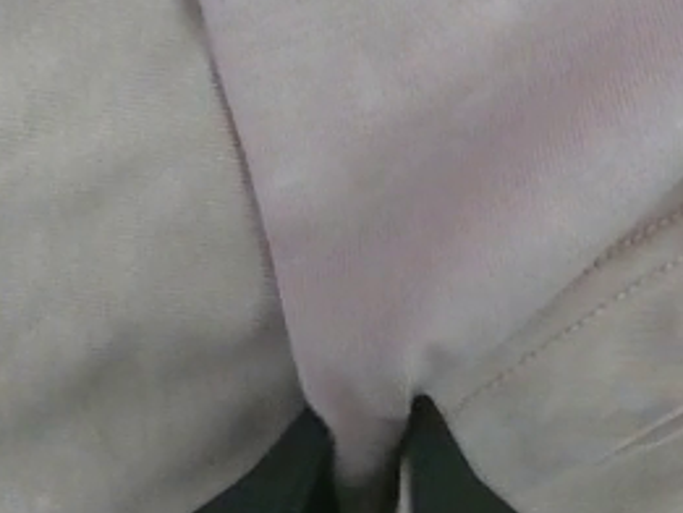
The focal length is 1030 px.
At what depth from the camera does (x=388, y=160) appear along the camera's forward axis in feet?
0.465

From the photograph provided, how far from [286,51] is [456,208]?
0.032 metres

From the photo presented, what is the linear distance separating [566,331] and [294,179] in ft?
0.159

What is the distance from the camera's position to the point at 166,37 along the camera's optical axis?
5.28 inches

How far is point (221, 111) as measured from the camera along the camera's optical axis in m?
0.138

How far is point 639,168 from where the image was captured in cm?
14.4

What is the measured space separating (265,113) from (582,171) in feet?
0.146

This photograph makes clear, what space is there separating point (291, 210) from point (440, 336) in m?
0.027

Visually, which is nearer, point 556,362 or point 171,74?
point 171,74

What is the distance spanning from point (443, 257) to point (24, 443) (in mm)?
64

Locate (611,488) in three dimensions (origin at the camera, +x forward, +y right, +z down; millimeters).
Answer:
(165, 44, 38)

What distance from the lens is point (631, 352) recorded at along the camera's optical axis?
0.157 metres

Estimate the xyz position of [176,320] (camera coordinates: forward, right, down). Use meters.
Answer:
(0.145, -0.023, 0.009)

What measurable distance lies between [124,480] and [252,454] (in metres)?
0.019

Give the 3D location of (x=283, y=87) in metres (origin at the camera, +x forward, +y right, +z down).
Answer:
(0.136, -0.007, -0.022)

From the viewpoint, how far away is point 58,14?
0.431ft

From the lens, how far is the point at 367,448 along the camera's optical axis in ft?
0.480

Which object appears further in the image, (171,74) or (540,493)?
(540,493)

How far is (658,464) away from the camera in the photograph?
0.165 meters

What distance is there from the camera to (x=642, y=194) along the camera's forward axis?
0.147m
